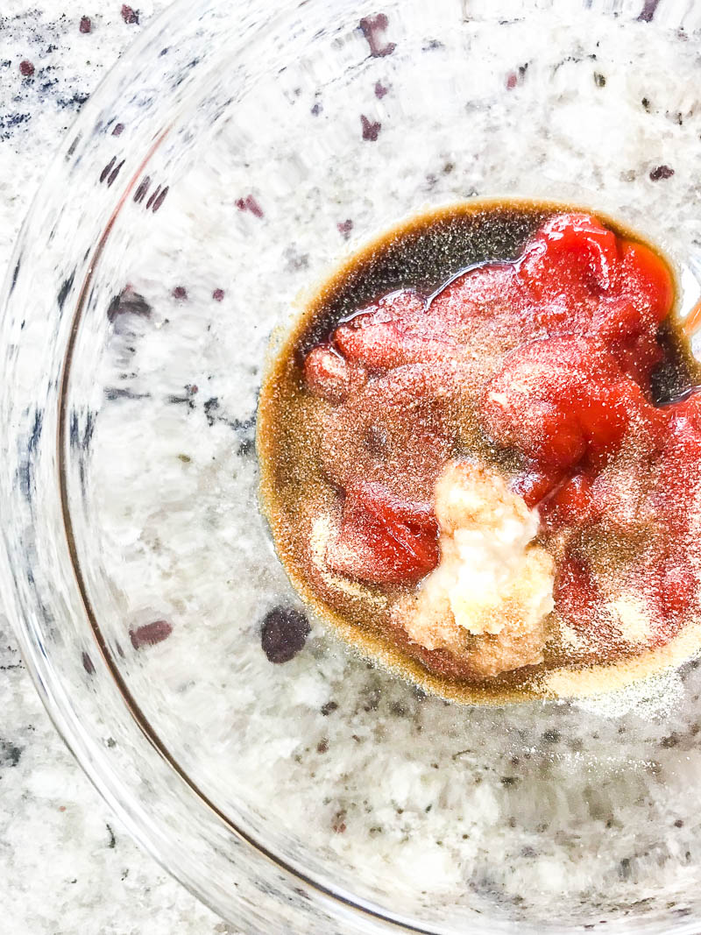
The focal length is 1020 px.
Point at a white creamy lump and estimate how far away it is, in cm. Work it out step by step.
Location: (485, 575)
Endpoints: (478, 464), (488, 676)
Span in the image = √((488 - 478)² + (676 - 464)²) = 212 px
True span ≈ 4.4 cm
Depth = focal length · true span / span in the image = 1020 · 4.4 / 212 = 21.2 cm
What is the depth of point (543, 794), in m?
0.228
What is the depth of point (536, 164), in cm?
23.4
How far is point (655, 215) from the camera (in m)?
0.236
